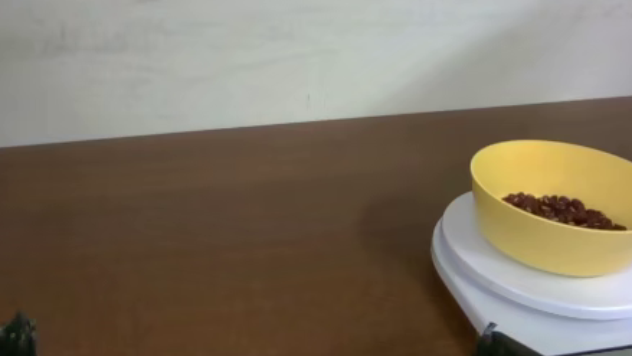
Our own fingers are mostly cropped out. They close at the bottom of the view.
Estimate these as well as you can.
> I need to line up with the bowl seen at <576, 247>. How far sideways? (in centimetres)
Right: 19 cm.
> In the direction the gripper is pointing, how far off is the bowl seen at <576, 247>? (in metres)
0.16 m.
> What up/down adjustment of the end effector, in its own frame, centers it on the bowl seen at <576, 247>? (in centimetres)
Down: 8 cm.
